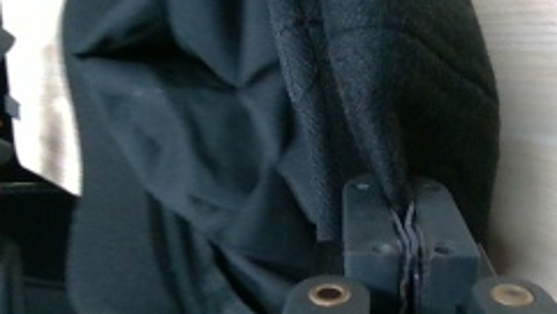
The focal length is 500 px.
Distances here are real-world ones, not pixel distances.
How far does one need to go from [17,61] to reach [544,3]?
0.575 m

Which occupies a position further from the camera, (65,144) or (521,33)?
(65,144)

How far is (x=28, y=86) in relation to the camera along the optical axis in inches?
22.56

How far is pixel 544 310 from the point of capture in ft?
0.205

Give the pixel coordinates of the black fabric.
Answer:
(368,79)

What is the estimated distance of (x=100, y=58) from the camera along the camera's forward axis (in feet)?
0.783

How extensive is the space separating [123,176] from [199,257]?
5.7 centimetres

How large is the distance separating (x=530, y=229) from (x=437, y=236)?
102mm

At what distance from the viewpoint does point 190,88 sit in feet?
0.732

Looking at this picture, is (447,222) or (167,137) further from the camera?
(167,137)

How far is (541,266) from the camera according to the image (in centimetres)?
15.9

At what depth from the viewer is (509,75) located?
16.2 cm

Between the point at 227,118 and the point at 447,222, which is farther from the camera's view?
the point at 227,118

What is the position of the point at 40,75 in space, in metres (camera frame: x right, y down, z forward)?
(-0.234, -0.081, 0.542)

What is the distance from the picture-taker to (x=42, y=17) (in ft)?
1.678

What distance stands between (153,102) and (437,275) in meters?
0.175

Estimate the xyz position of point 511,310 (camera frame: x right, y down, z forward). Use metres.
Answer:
(0.031, 0.021, 0.063)

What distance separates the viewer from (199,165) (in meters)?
0.214
